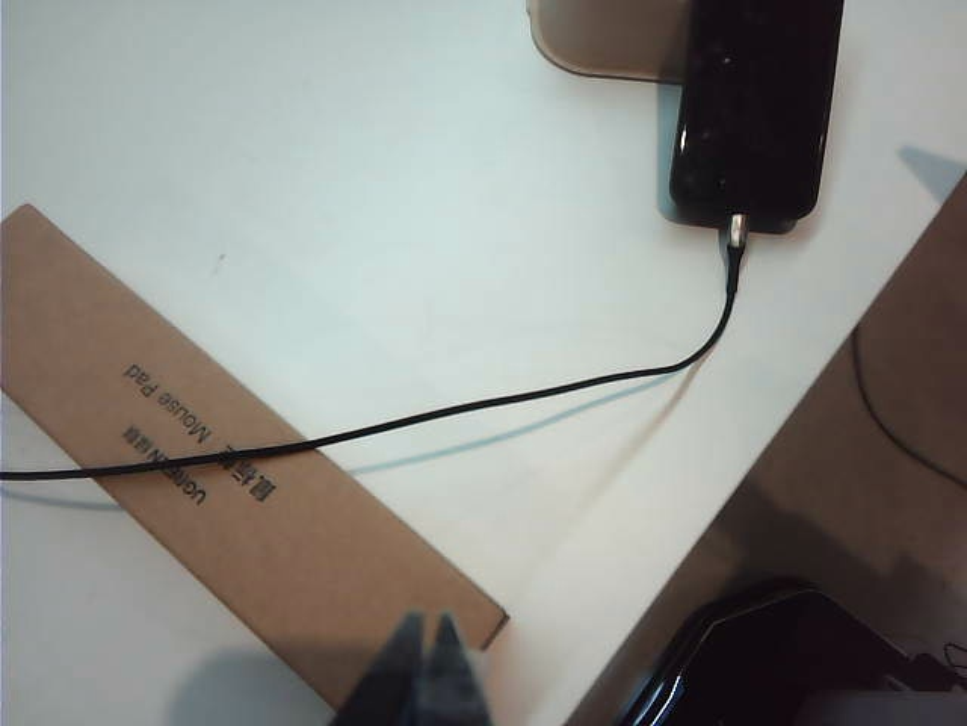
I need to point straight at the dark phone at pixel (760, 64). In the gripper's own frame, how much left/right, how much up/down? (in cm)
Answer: right: 15.1 cm, then up: 4.0 cm
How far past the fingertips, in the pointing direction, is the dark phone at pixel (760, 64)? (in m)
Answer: 0.349 m
